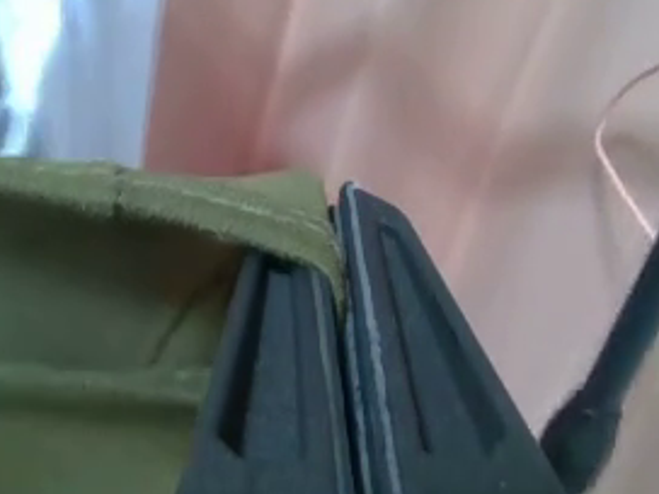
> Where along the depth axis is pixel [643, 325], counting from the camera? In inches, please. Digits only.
14.5
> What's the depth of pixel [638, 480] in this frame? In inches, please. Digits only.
25.1
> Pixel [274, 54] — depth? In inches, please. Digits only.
23.9
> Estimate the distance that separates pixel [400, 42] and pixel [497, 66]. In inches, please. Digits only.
2.8
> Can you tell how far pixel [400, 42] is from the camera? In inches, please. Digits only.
22.8
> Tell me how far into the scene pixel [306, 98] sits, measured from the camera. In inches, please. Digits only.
24.2
